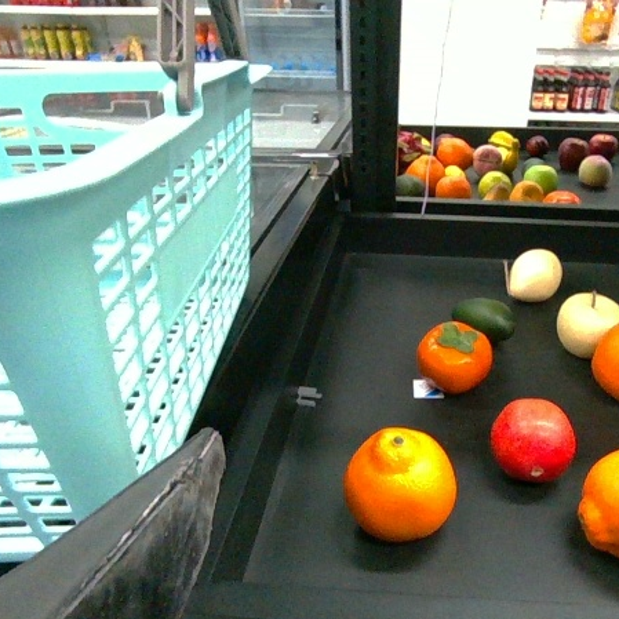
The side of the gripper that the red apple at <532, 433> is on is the right.
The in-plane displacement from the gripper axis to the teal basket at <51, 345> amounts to 128mm left and 29mm down.
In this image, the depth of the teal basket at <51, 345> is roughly 192mm.
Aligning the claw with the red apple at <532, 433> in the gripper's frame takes 125mm right and 269mm down.
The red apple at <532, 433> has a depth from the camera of 519mm.
